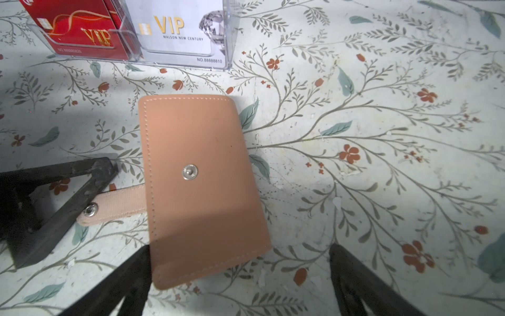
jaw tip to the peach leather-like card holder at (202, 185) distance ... 4 cm
